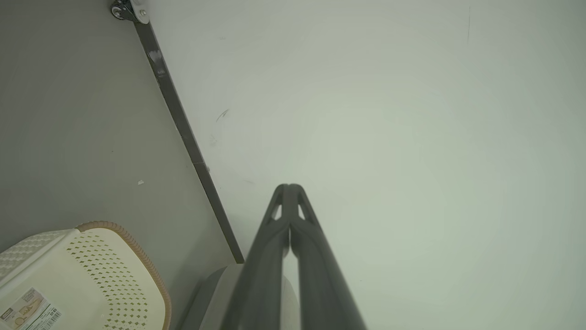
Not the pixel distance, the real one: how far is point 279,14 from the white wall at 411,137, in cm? ~50 centimeters.
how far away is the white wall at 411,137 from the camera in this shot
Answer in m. ~0.66 meters.
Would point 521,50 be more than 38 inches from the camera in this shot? No.
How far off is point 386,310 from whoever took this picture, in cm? ~112 centimeters.
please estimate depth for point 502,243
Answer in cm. ~80 centimeters.
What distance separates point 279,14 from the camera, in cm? ~55 centimeters.
